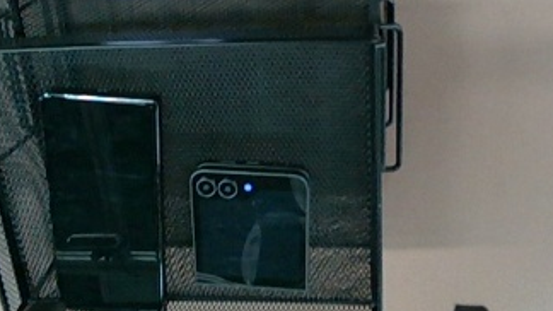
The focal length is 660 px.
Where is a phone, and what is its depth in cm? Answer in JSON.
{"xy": [103, 139], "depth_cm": 40.4}
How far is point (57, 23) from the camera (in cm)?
50.9
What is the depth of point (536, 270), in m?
0.574
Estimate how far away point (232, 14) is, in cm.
50.4
